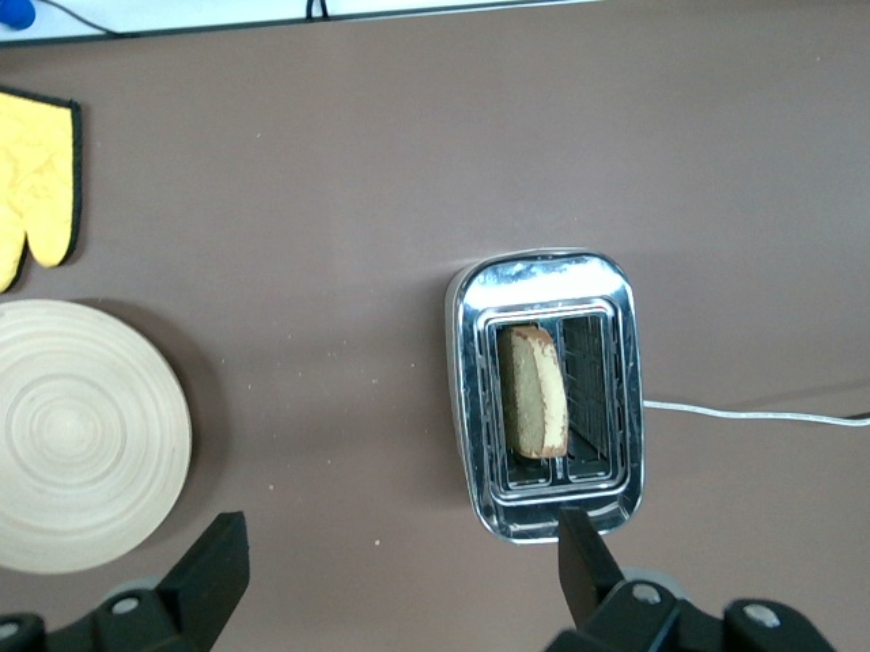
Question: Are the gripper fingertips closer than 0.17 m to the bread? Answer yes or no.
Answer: no

